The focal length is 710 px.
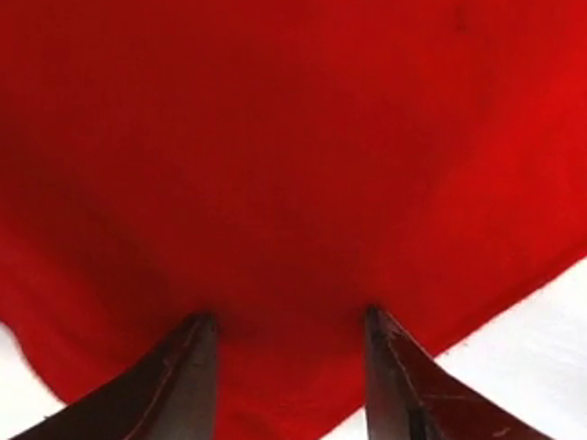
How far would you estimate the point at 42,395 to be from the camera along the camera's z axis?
6.95 inches

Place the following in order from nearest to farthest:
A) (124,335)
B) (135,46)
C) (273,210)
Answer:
(135,46) → (273,210) → (124,335)

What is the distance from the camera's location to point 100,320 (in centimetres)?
15.0

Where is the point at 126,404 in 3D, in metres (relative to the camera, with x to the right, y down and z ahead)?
(-0.022, 0.024, 0.093)

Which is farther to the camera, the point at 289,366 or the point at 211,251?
the point at 289,366

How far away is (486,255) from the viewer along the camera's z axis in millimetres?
138

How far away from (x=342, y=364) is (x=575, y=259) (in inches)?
2.20

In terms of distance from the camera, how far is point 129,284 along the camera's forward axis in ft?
0.476

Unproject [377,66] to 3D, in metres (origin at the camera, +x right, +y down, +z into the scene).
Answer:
(0.013, -0.024, 0.113)

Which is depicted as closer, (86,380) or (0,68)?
(0,68)

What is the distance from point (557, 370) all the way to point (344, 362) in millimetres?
48

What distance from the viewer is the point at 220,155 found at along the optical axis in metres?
0.125

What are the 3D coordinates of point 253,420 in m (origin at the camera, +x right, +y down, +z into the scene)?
(-0.010, 0.050, 0.175)

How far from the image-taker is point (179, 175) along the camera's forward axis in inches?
5.06

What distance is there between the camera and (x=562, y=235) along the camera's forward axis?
0.133m

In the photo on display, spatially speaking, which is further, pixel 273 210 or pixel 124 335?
pixel 124 335

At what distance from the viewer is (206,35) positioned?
111mm

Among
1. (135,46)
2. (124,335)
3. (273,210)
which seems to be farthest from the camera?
(124,335)

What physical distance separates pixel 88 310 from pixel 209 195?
4.0 cm

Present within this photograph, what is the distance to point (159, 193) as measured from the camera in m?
0.131

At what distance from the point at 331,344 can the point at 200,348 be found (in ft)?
0.137

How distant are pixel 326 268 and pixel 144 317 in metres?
0.041

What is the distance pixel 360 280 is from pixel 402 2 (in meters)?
0.059
